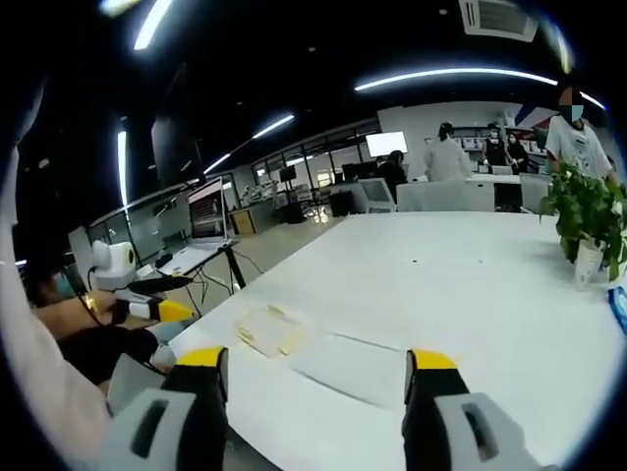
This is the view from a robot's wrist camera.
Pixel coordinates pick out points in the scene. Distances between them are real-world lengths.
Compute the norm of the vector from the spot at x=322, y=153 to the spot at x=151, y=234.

Roughly 201.0 inches.

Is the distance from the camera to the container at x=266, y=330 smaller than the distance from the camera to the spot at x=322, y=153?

Yes.

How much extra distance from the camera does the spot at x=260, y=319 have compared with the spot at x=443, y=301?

Roughly 4.4 inches.

